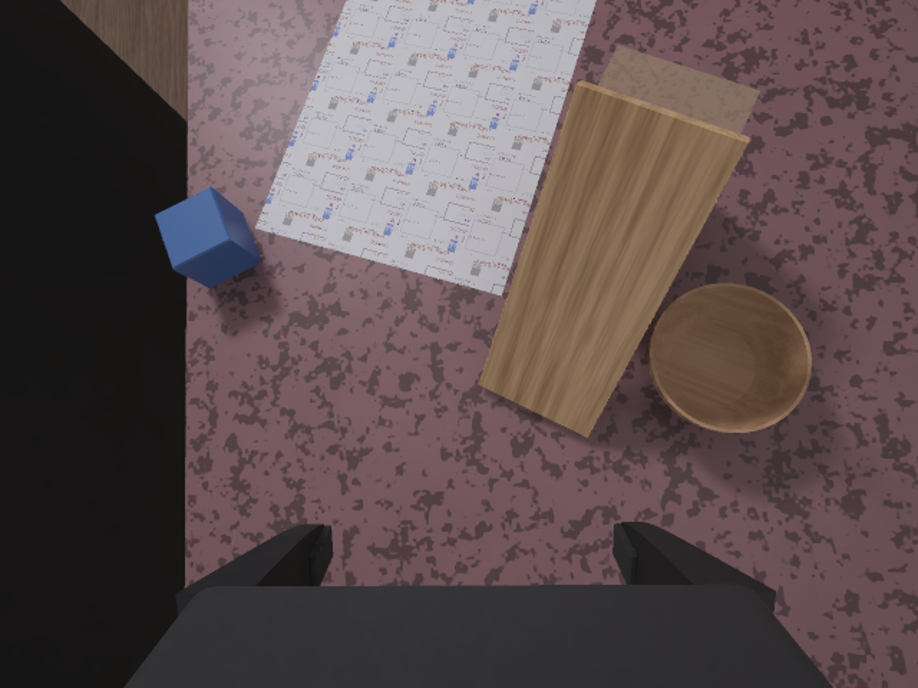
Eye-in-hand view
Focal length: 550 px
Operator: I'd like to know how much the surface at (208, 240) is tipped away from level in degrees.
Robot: 1°
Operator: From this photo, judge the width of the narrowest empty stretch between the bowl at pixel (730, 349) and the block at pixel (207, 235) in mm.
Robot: 297mm
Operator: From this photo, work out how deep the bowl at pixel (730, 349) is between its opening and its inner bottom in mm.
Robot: 34mm
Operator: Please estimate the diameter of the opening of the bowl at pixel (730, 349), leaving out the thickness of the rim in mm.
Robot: 89mm
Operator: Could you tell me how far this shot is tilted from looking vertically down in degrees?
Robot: 14°
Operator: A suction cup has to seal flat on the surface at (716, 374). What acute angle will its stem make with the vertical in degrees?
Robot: 0°
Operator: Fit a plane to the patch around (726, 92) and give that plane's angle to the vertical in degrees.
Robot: 90°
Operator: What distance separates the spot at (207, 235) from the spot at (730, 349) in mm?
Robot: 375mm
